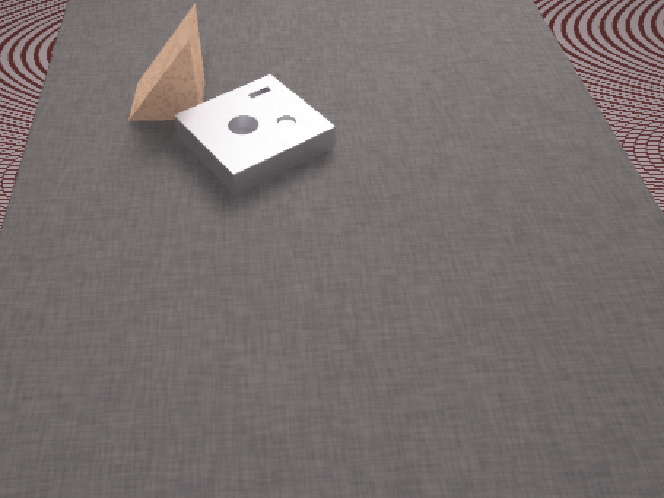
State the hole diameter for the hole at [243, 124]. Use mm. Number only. 27
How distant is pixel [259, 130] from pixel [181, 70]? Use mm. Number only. 87
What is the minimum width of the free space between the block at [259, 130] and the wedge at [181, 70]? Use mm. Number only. 8
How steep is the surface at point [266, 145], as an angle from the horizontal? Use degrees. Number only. 0
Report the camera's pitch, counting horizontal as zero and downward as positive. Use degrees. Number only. 48
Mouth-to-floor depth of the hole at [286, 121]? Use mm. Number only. 5
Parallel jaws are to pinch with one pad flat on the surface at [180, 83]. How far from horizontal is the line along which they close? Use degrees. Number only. 0
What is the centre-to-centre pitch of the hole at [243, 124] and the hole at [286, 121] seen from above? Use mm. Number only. 37
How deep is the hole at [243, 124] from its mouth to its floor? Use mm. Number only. 13
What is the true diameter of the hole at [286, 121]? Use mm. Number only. 18
